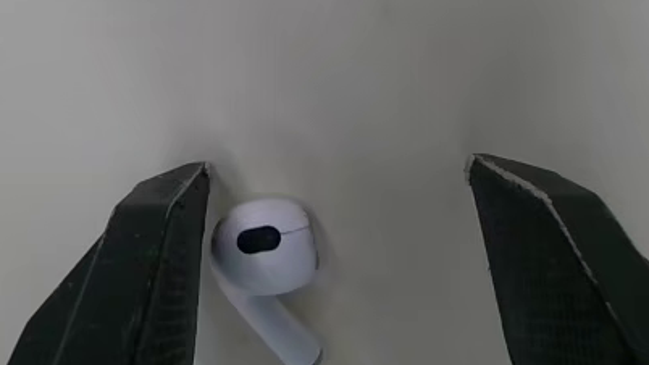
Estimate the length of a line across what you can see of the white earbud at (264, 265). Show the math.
Real size: about 2.5 cm
Opposite edges: (261, 199), (269, 344)
Size in the image = sqrt((269 - 261)^2 + (344 - 199)^2) = 145 px
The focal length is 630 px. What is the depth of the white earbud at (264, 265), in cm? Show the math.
Depth = focal length * real size / size in the image = 630 * 2.5 / 145 = 10.9 cm
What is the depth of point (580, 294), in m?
0.07
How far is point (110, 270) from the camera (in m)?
0.07
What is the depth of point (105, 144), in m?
0.10
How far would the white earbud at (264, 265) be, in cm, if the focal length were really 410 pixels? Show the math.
Depth = focal length * real size / size in the image = 410 * 2.5 / 145 = 7.1 cm
